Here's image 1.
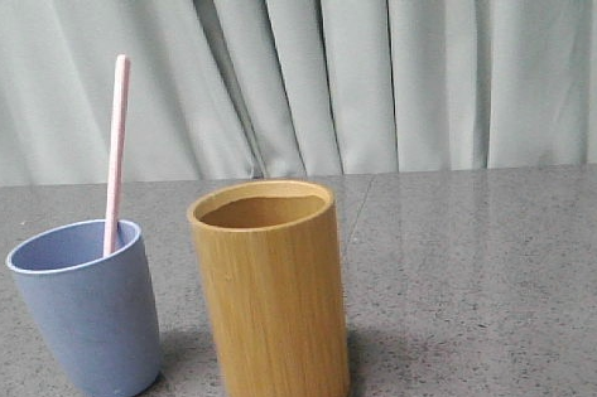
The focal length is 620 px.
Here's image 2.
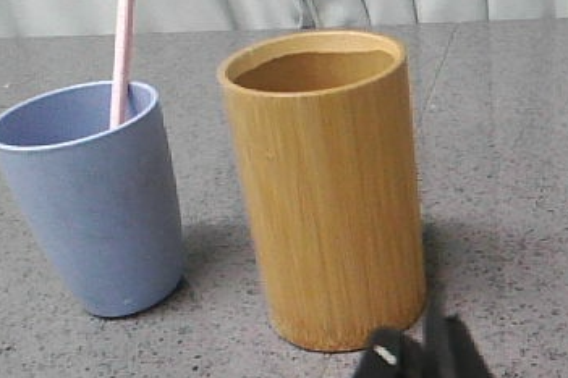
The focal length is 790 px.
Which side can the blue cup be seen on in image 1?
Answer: left
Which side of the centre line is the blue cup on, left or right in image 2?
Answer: left
